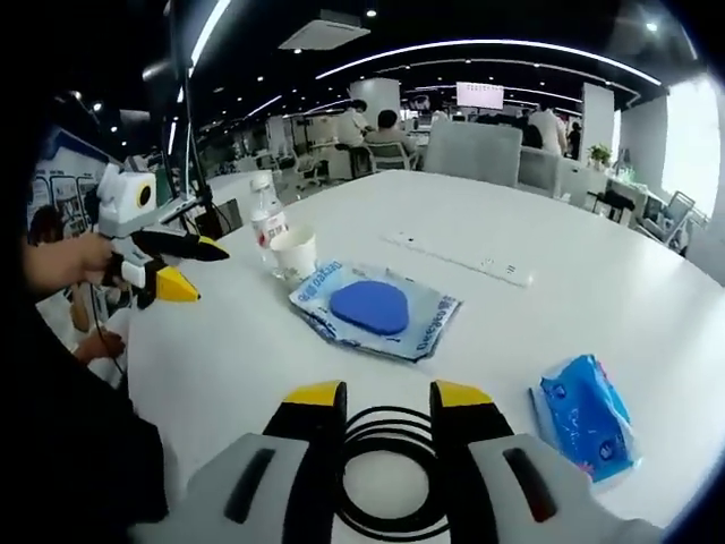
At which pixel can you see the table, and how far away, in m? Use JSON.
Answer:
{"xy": [544, 227], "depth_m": 0.519}

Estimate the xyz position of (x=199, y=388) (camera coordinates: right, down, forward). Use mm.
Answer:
(-238, 144, 219)

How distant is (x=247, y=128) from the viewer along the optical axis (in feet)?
14.835

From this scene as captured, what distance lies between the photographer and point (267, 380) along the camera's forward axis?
23.9 centimetres

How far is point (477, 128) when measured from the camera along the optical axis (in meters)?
0.901

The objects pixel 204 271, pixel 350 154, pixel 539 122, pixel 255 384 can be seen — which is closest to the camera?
pixel 255 384

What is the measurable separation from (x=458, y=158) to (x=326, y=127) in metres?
5.156

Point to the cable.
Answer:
[391,453]

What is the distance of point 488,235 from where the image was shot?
1.598ft

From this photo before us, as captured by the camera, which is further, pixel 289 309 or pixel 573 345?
pixel 289 309

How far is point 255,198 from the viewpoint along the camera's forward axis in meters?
0.335

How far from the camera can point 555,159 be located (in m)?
1.165

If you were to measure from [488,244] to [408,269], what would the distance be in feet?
0.618

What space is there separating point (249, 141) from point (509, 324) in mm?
6677

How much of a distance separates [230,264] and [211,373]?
303 mm

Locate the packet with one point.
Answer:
[585,414]

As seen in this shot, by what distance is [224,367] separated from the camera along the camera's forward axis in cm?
25.0

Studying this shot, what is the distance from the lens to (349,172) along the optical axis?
14.391 ft

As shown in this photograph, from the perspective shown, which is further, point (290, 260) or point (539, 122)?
point (539, 122)

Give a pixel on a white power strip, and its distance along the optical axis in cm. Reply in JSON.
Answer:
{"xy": [459, 257], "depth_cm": 41.9}

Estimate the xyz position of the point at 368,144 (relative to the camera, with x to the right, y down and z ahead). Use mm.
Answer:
(-181, -1657, 2680)
